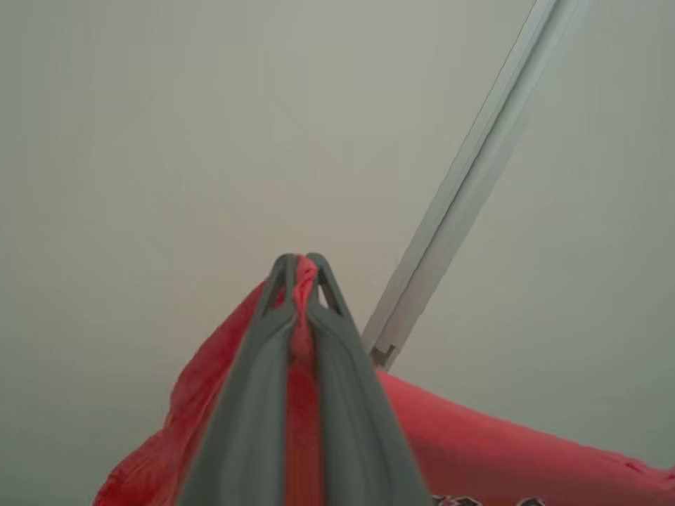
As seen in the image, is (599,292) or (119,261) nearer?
(119,261)

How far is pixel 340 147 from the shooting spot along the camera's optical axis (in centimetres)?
40.2

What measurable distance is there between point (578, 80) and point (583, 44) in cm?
4.7

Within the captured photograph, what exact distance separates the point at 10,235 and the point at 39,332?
111 mm

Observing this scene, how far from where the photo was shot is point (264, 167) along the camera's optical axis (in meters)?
0.38

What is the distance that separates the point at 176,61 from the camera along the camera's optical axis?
32.9 centimetres

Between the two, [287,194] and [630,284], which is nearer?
[287,194]

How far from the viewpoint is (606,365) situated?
0.62 m

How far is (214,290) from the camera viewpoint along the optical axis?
15.54 inches

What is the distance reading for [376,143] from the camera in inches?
16.34

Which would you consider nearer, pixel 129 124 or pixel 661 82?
pixel 129 124

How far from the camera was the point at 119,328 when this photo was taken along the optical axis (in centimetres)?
37.1

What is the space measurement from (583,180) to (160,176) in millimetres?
572

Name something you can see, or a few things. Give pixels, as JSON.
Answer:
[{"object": "garment", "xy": [491, 443]}]

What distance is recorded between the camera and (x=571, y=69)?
1.546 feet

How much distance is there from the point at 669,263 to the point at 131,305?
2.722 feet

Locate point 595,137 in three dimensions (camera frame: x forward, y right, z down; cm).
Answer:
(50.8, 36.7, -16.6)

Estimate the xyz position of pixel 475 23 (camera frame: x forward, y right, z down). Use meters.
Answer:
(0.418, 0.168, -0.280)
